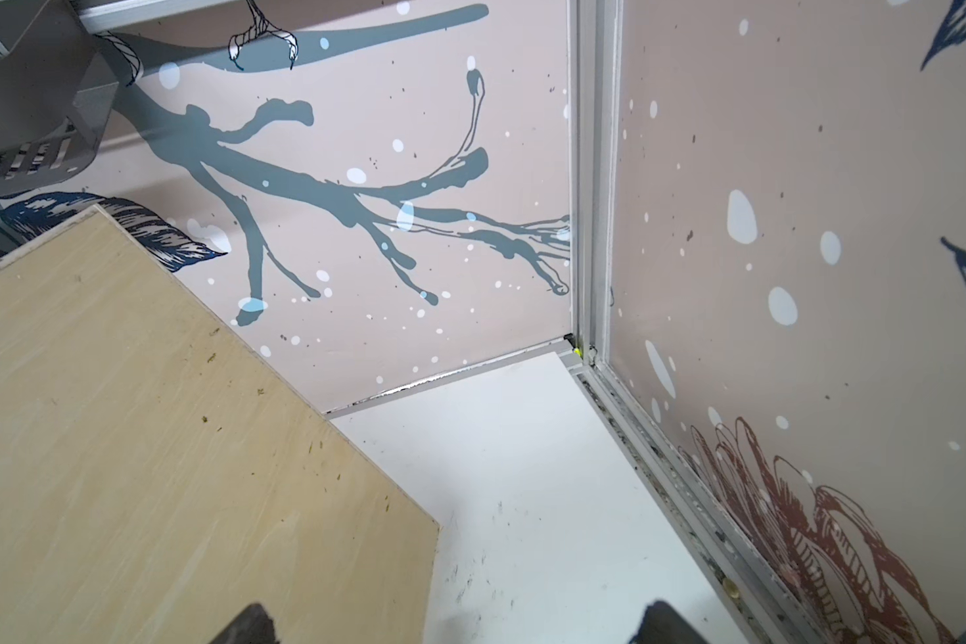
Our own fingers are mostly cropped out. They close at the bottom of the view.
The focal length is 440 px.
gripper tip distance to the plywood sheet located at (89, 482):
0.172 metres
